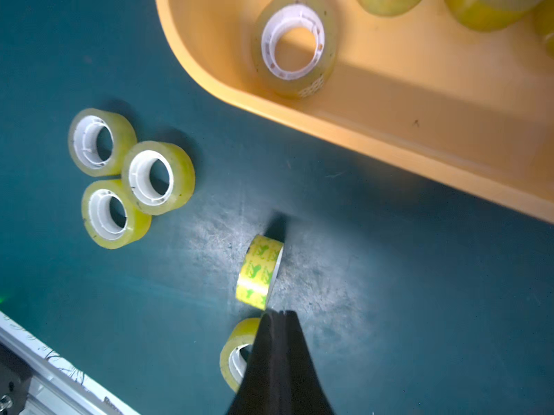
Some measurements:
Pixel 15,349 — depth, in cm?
That's 22 cm.
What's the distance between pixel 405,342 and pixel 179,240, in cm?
They're about 17 cm apart.
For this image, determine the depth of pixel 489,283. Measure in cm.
Around 15 cm.
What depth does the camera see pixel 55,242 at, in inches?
Depth: 8 in.
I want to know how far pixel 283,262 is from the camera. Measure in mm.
About 165 mm.
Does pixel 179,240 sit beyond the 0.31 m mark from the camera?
no
